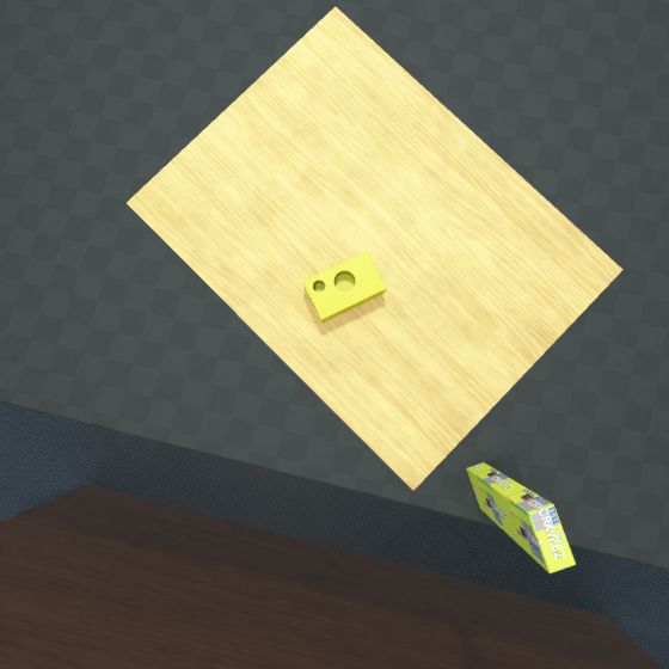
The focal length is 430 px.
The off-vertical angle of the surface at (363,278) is 90 deg.
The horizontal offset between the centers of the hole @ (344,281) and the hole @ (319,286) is 24 millimeters.
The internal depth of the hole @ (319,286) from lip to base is 14 millimeters.
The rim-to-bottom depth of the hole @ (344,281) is 15 millimeters.
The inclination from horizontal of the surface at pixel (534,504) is 89 deg.
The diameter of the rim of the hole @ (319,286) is 12 millimeters.
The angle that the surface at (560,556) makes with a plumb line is 90 deg.
